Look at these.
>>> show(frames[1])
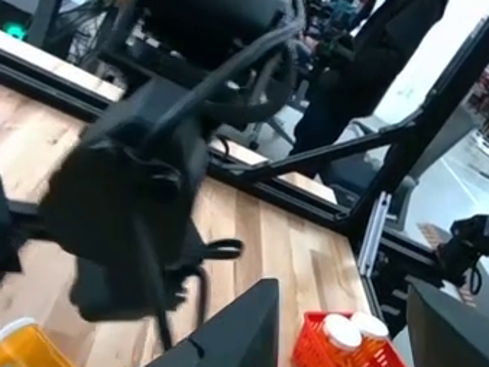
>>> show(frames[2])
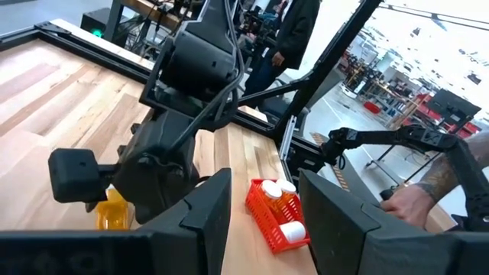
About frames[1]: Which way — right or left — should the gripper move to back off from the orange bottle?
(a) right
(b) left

a

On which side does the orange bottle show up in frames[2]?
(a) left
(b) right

a

